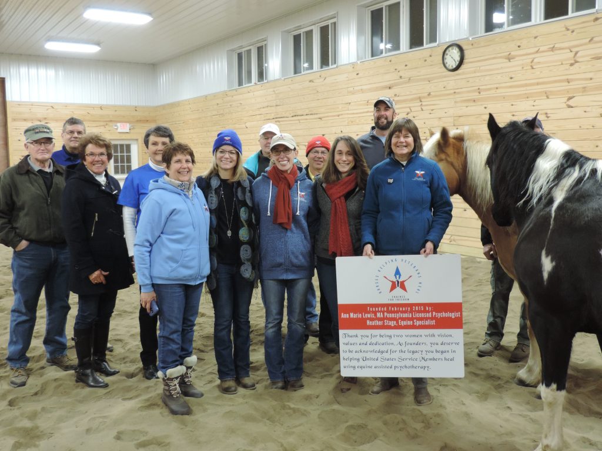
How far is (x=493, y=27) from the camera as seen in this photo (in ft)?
19.6

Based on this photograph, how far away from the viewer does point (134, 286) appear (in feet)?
18.0

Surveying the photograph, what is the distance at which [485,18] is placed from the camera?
237 inches

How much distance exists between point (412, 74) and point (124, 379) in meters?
5.59

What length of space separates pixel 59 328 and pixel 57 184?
100 centimetres

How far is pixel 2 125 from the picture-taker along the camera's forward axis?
12.3 meters

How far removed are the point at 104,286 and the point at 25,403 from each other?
0.79m

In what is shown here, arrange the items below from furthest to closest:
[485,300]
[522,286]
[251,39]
[251,39] > [485,300] > [522,286]

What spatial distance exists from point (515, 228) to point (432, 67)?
430cm

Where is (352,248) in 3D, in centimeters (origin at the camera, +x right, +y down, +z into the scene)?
(30, 13, 279)

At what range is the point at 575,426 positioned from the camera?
245 centimetres

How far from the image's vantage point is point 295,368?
2.92 meters

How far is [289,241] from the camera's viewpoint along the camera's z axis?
2760 millimetres

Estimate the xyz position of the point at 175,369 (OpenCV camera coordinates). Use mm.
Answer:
(-691, 792, 2631)

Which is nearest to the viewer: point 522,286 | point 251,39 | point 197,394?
point 522,286

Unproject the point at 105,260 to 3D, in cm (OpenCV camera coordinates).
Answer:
(-118, 21, 288)

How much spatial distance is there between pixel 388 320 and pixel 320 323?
1076mm

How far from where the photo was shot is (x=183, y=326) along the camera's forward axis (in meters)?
2.74

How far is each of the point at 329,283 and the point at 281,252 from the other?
383 mm

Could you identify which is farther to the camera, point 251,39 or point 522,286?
point 251,39

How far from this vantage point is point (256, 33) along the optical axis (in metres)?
9.98

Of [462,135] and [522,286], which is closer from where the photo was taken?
[522,286]
